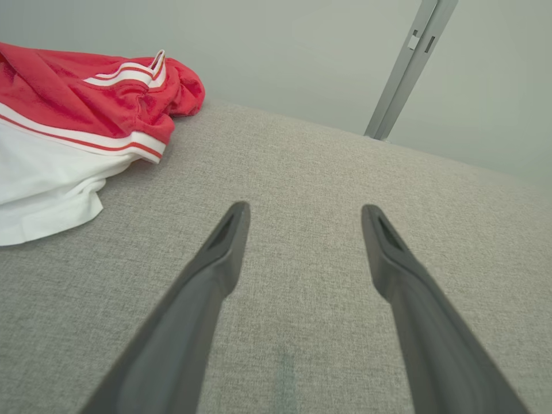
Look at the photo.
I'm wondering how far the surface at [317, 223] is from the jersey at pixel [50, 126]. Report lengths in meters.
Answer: Just about 0.217 meters.
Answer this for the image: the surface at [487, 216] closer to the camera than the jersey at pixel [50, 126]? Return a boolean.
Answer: false
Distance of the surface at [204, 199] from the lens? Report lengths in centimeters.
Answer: It's about 22.5 centimeters away.
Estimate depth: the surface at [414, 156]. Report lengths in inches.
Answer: Roughly 15.5 inches from the viewpoint.
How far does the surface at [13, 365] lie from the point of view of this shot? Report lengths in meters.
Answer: The surface at [13, 365] sits about 0.134 meters away.
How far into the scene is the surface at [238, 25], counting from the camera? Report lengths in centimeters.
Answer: Depth: 56.3 centimeters.
